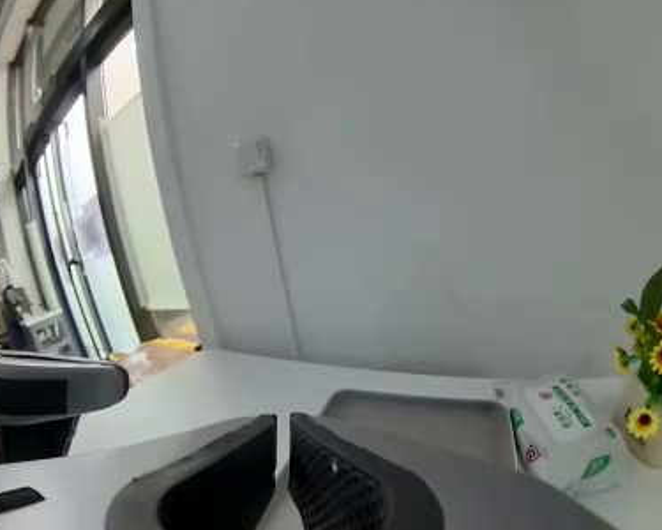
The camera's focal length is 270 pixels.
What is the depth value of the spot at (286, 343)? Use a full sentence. The picture puts the spot at (286, 343) at a depth of 71.3 centimetres.
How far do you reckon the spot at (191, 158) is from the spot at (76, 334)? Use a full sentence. The direct distance between the spot at (191, 158) and the spot at (76, 334) works out to 274.6 centimetres.
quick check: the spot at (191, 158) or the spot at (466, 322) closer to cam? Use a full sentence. Comparing how far the spot at (191, 158) and the spot at (466, 322) are from the camera, the nearer is the spot at (466, 322).
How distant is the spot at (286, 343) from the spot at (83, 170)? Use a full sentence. Measured in 3D, the distance from the spot at (83, 170) to the spot at (286, 343) is 202.5 centimetres.
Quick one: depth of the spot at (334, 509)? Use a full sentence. Relative to the camera, the spot at (334, 509) sits at a depth of 6.7 centimetres.
